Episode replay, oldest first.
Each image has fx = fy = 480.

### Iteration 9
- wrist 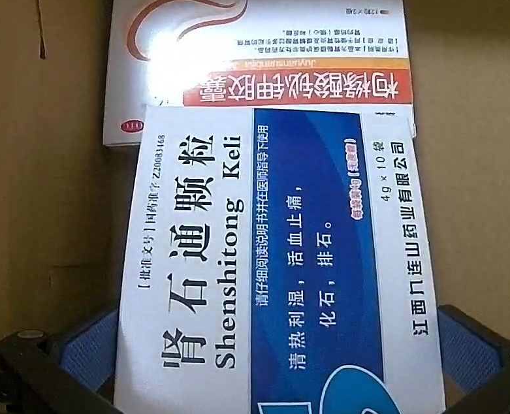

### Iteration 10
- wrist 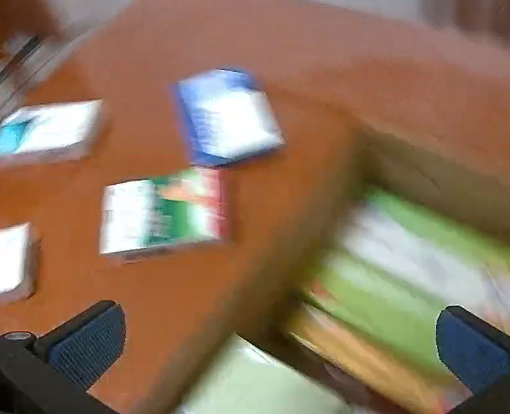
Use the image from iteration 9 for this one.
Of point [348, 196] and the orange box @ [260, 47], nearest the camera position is point [348, 196].
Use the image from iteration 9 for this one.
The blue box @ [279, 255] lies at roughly 14 centimetres from the camera.
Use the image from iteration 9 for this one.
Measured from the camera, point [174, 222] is 14 centimetres away.
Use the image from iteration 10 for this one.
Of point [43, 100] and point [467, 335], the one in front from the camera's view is point [467, 335].
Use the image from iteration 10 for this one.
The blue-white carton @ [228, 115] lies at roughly 43 centimetres from the camera.
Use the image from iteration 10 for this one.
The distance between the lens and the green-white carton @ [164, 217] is 38 centimetres.
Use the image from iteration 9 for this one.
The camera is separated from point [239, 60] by 19 centimetres.
